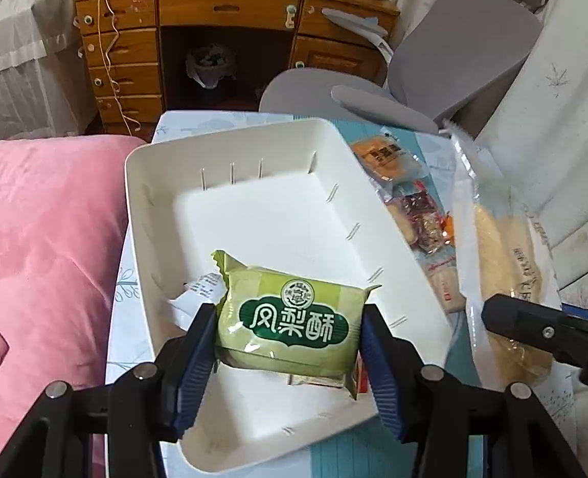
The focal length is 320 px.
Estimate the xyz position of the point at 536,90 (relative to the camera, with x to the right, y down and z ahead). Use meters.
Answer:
(0.462, -0.275, 0.411)

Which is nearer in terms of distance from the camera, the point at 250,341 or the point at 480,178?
the point at 250,341

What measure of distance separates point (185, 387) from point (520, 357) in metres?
0.14

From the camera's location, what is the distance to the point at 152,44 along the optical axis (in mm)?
903

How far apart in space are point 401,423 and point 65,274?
1.770 ft

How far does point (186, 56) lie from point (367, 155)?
1.29 meters

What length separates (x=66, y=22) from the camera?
0.75 m

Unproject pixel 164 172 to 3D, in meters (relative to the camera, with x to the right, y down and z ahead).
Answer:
(-0.149, -0.076, 0.336)

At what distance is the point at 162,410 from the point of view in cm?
6.4

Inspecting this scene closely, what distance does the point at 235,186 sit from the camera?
1.297 feet

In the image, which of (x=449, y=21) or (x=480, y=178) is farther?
(x=449, y=21)

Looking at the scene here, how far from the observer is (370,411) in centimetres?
21.8

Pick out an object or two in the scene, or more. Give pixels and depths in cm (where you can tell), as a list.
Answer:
- green pineapple-cake packet [292,326]: 10.4 cm
- grey chair [440,55]: 65.4 cm
- pink blanket [31,244]: 42.2 cm
- wooden desk [235,9]: 83.3 cm
- small white packet [197,295]
- white tray [287,152]: 39.0 cm

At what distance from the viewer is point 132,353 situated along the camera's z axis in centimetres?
27.2

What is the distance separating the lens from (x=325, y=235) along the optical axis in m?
0.38

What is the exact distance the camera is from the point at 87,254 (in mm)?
450

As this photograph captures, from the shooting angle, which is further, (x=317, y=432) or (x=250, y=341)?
(x=317, y=432)

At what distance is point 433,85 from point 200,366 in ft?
2.66
